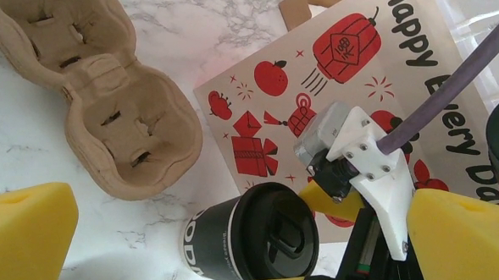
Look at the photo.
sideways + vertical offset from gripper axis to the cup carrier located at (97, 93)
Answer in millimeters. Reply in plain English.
The in-plane displacement from the gripper axis to the cup carrier located at (97, 93) amounts to 119 mm to the left and 54 mm down.

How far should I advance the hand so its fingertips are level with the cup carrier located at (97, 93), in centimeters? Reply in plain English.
Projected onto the approach axis, the distance from the fingertips to the cup carrier located at (97, 93) comes to 16.4 cm.

